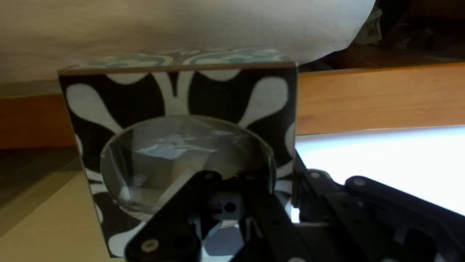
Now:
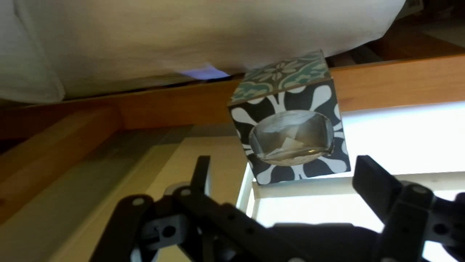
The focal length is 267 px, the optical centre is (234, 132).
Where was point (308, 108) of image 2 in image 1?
[235, 120]
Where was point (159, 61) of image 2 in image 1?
[67, 59]
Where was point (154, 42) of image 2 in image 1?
[58, 32]
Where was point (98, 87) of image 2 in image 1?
out of view
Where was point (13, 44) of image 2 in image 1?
out of view
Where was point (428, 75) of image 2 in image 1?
[408, 89]
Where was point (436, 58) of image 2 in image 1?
[418, 67]
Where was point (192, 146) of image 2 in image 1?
hidden
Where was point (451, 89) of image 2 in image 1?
[435, 110]
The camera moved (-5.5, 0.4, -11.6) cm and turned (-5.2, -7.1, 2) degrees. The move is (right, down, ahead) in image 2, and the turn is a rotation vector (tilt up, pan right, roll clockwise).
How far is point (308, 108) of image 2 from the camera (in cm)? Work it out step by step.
Same point in image 1: (235, 120)
Lens distortion: small
Corrected for the turn = (235, 120) rotated by (5.2, 7.1, -2) degrees = (268, 95)
Shift in x = 268 - 308 = -40 px
Pixels from centre = 268 - 234 = 34 px
Depth = (focal length × move right - pixels from centre × move ahead) / shift = (267 × (-5.5) - 34 × (-11.6)) / (-40) = (-1468.5 - (-394.4)) / (-40) = -1074.1 / (-40) = 26.9 cm
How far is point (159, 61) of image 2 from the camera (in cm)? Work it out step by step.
Same point in image 1: (67, 59)
Lens distortion: small
Corrected for the turn = (67, 59) rotated by (5.2, 7.1, -2) degrees = (103, 43)
Shift in x = 103 - 159 = -56 px
Pixels from centre = 103 - 234 = -131 px
Depth = (focal length × move right - pixels from centre × move ahead) / shift = (267 × (-5.5) - (-131) × (-11.6)) / (-56) = (-1468.5 - 1519.6) / (-56) = -2988.1 / (-56) = 53.4 cm
